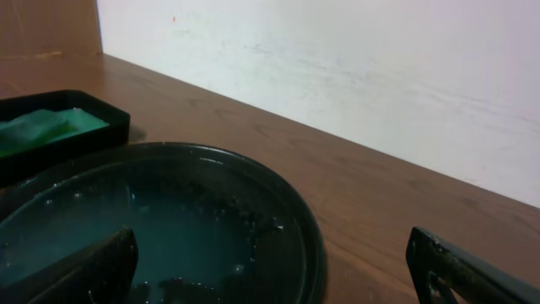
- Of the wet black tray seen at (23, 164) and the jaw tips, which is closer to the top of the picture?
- the wet black tray seen at (23, 164)
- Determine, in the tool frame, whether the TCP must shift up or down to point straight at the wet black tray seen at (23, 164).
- down
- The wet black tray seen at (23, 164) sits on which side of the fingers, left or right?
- left
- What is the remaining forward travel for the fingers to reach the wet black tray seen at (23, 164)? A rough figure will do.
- 23 centimetres
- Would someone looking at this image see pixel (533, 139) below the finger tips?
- no
